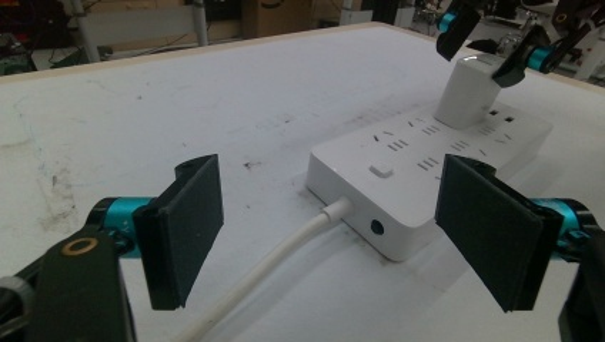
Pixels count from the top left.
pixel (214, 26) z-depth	256.1 cm.
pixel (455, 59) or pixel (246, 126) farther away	Pixel (455, 59).
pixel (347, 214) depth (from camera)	18.5 cm.
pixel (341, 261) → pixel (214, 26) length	280.1 cm.
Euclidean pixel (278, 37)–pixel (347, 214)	41.3 cm.
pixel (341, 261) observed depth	17.3 cm.
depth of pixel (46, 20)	197.9 cm.
